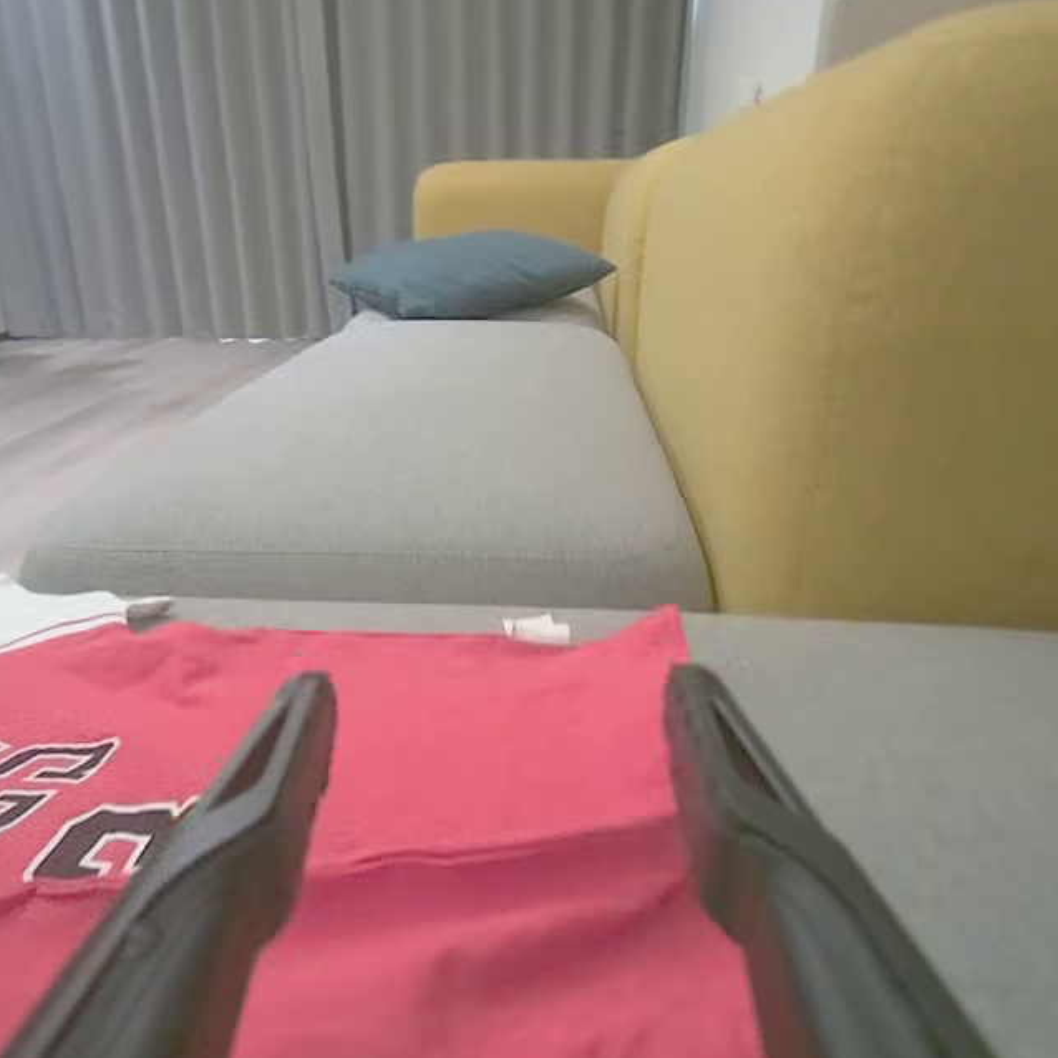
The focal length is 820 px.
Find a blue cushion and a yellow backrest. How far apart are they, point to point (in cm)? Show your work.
Blue cushion: at (476, 276), depth ≈ 161.6 cm
Yellow backrest: at (999, 246), depth ≈ 43.1 cm
Gap across the image ≈ 58.1 cm
Depth gap = 161.6 - 43.1 = 118.5 cm
Distance = √(gap across the image² + depth gap²) = √(58.1² + 118.5²) = 132.0 cm
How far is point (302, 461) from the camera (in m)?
0.707
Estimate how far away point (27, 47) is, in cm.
322.7
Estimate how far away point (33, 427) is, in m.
2.323
